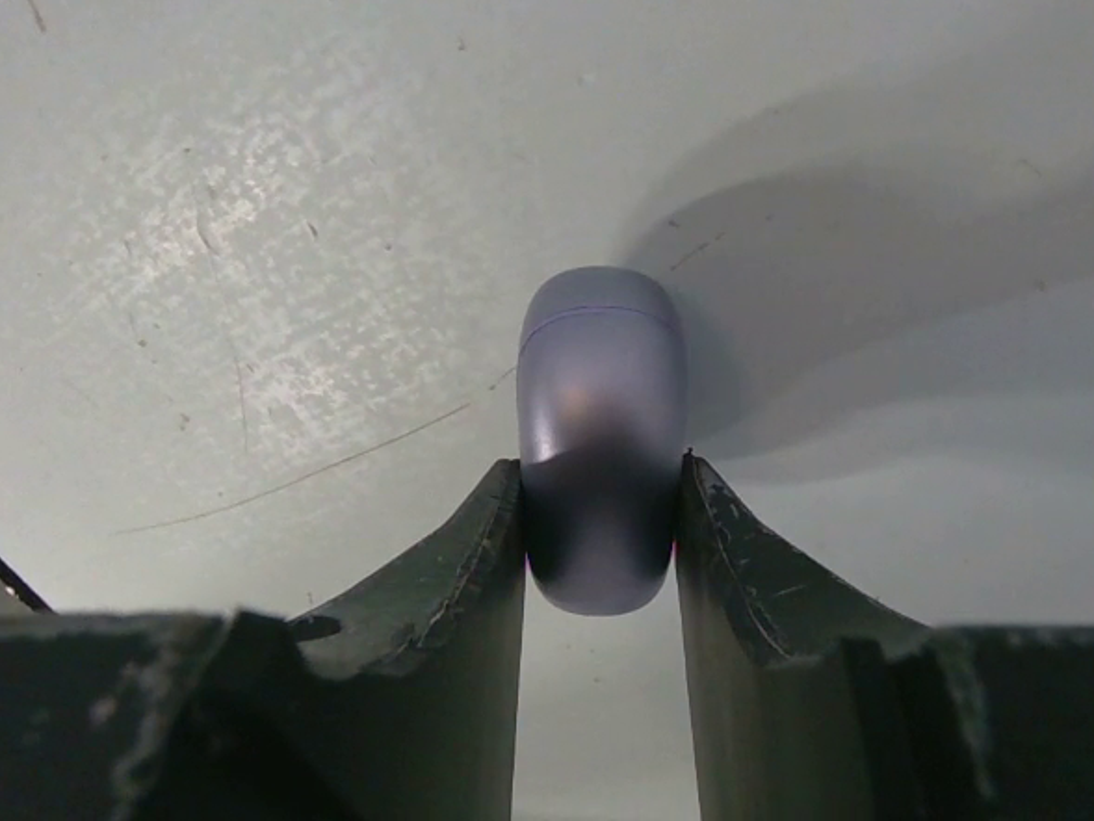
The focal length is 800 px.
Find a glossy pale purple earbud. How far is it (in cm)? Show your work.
Pixel: (604, 361)
Endpoints: (601, 268), (601, 613)
Size in pixels = 613 - 268 = 345 px
Actual size ≈ 5.7 cm
Distance from the camera = focal length * actual size / size in pixels = 800 * 5.7 / 345 = 13.2 cm
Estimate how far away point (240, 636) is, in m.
0.034
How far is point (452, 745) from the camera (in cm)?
6.0
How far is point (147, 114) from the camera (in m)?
0.171
